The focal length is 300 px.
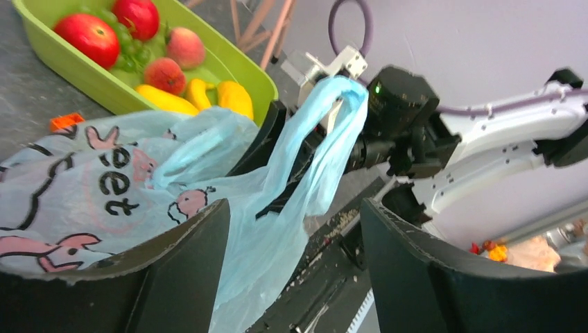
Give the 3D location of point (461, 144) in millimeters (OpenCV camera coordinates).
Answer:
(194, -28, 356)

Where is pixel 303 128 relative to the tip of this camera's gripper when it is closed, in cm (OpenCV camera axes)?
(0.5, -4.1, 2.5)

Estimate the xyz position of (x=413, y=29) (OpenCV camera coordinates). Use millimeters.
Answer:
(291, -352, 758)

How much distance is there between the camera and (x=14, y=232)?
0.21 metres

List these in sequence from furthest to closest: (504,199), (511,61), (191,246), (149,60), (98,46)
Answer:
(504,199), (511,61), (149,60), (98,46), (191,246)

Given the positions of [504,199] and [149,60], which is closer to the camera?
[149,60]

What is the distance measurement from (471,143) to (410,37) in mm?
513

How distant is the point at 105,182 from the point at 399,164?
30.2cm

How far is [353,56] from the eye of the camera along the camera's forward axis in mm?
242

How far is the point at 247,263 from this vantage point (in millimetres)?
186

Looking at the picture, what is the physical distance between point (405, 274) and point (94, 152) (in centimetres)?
27.4

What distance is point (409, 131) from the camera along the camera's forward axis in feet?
1.07

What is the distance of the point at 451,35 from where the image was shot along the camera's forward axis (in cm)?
71.9

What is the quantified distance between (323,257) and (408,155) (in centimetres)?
26.6

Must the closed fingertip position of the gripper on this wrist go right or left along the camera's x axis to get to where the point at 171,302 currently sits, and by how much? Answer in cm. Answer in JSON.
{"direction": "left", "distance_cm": 3.3}

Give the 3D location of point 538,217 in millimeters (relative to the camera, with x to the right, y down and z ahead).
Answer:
(585, 121, 726)

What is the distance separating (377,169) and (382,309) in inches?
30.36

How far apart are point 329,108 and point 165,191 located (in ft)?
0.58

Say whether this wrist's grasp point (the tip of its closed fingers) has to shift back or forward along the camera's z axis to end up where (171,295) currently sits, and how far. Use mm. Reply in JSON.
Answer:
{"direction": "back", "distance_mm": 68}

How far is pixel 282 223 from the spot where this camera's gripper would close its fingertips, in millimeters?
31

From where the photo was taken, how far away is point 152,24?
0.53 metres

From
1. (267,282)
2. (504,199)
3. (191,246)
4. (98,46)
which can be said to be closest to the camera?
(191,246)

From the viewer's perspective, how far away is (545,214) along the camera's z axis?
2.351 feet

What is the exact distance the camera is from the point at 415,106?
0.28 m

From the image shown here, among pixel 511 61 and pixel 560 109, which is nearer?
pixel 560 109

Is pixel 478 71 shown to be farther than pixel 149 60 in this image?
Yes

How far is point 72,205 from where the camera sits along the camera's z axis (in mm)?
227
